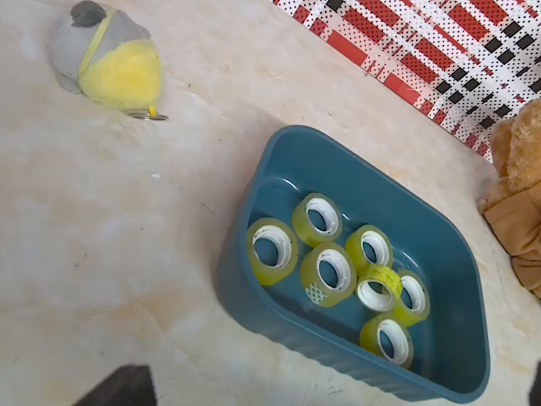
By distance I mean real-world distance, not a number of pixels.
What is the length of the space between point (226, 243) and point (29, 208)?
4.93 inches

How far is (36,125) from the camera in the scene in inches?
12.42

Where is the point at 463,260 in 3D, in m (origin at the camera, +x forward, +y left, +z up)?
(0.410, -0.201, -0.056)

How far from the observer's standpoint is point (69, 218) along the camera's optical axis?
30.0 cm

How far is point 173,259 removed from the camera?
0.321 metres

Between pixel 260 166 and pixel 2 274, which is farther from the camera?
pixel 260 166

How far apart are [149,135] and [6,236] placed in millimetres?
119

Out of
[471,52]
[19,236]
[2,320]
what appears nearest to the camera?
[2,320]

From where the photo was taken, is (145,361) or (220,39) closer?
(145,361)

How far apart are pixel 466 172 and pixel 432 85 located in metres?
0.146

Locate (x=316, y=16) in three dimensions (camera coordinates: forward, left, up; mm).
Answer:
(592, -71, 264)

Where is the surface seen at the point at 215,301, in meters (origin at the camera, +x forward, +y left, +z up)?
(0.322, 0.037, -0.065)

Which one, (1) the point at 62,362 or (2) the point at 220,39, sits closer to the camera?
(1) the point at 62,362

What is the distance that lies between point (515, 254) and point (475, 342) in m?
0.237

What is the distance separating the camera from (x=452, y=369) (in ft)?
1.222

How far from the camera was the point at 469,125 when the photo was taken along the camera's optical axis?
680 millimetres

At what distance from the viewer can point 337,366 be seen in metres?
0.327

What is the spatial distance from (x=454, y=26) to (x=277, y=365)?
1.641 feet

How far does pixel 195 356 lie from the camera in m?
0.300

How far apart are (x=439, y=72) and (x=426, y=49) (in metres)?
0.046

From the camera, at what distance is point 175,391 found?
28.5 centimetres

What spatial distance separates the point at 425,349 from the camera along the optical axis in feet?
1.319

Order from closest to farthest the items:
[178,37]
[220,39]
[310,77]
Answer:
[178,37] → [220,39] → [310,77]
